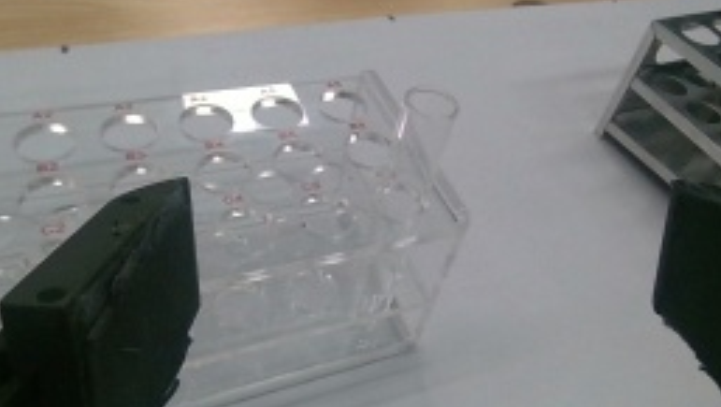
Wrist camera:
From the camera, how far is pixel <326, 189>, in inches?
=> It's about 7.3 inches away.
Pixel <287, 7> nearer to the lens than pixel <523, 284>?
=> no
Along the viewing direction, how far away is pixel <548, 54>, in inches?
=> The camera is 15.8 inches from pixel <548, 54>.
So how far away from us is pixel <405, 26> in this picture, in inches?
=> About 15.7 inches from the camera.
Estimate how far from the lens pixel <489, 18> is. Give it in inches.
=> Its depth is about 16.7 inches.
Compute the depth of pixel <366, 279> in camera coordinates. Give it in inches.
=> Estimated at 8.0 inches.
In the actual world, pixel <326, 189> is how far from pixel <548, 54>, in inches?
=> Approximately 10.7 inches.
